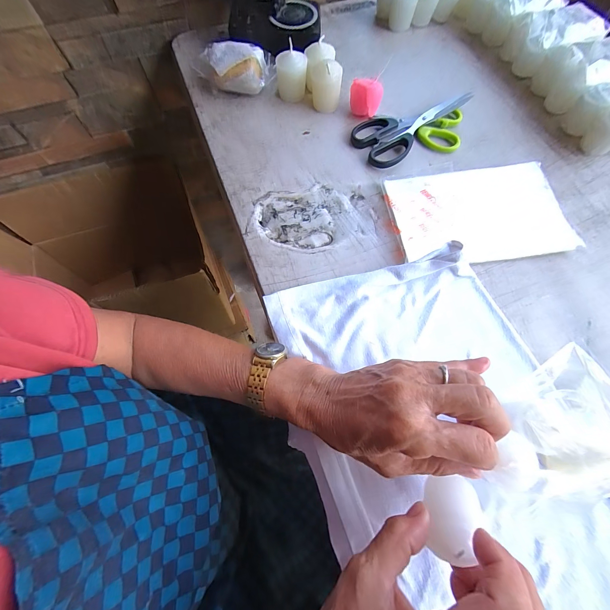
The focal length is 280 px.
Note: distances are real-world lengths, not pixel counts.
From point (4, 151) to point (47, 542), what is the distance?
678 millimetres

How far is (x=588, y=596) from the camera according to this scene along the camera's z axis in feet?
0.666

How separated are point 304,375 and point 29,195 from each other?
2.368 feet

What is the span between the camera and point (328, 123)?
36.6cm

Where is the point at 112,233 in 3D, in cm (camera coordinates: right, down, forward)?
(-47.5, -17.6, 70.4)

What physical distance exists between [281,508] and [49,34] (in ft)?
2.597

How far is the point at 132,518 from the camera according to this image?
0.192 metres

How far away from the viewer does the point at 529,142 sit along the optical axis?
1.180 ft

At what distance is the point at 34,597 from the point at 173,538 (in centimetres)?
10.7

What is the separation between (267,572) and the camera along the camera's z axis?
334 mm

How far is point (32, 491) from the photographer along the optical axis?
0.147m

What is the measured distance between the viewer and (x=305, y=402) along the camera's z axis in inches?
8.39

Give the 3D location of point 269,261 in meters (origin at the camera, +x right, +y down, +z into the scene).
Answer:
(-0.038, -0.045, 0.299)

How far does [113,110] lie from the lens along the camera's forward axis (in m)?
0.521

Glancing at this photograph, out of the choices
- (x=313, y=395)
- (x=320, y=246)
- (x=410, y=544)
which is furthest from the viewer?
(x=320, y=246)

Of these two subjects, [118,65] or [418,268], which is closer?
[418,268]

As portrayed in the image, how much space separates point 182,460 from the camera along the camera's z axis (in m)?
0.227

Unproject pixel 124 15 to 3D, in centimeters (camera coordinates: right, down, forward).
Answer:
(-27.1, -43.4, 42.6)

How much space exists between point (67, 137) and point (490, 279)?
725 mm

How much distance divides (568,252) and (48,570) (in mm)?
469

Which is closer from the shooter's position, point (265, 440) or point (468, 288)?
point (468, 288)

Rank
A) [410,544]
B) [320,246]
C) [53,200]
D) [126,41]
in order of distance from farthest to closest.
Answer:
[53,200] → [126,41] → [320,246] → [410,544]

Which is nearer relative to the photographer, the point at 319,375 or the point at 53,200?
the point at 319,375
